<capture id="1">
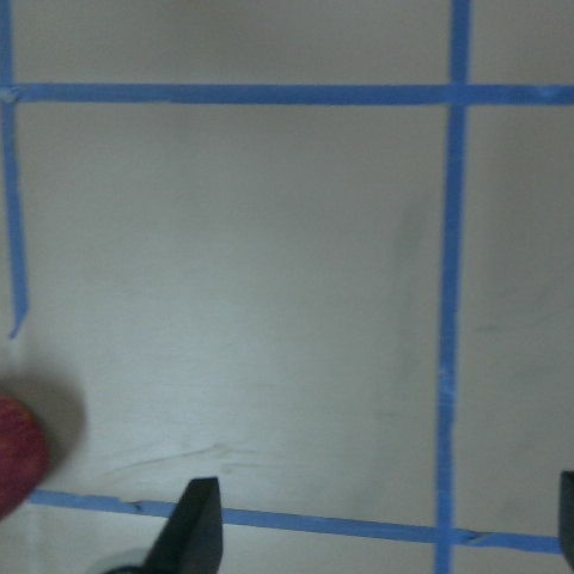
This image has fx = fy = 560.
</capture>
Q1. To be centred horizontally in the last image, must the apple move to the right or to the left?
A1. right

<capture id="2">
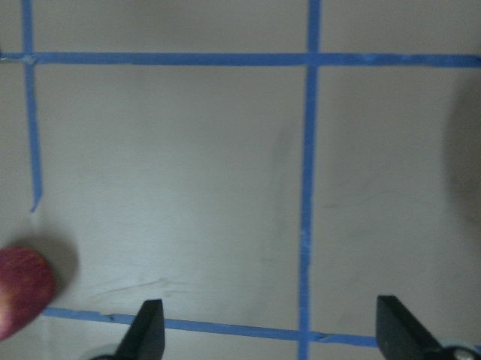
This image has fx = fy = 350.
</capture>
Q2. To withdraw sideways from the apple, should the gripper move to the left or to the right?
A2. right

